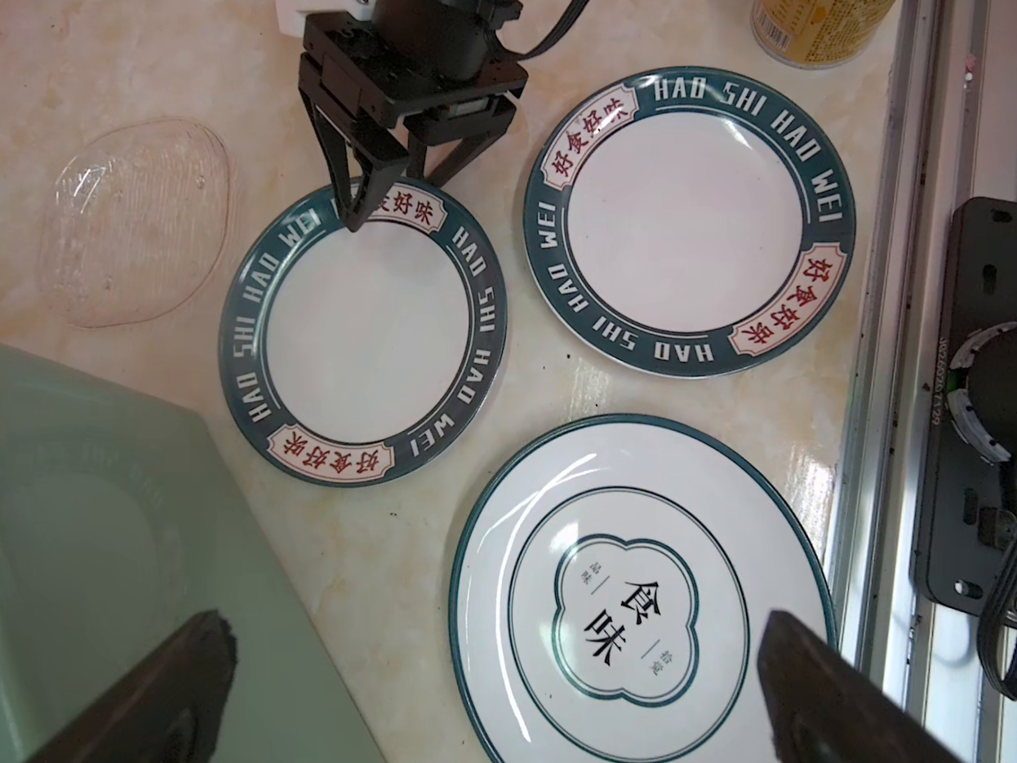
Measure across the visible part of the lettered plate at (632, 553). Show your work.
True span: about 18.0 cm
Edges: (449, 616), (832, 622)
Span in pixels = sqrt((832 - 449)^2 + (622 - 616)^2) = 383 px
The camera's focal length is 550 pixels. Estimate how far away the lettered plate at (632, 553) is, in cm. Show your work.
Depth = focal length * true span / span in pixels = 550 * 18.0 / 383 = 25.8 cm
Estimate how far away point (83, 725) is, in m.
0.067
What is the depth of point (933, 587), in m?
0.256
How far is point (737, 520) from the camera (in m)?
0.282
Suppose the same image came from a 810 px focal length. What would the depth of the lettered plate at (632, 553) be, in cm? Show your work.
Depth = focal length * true span / span in pixels = 810 * 18.0 / 383 = 38.1 cm
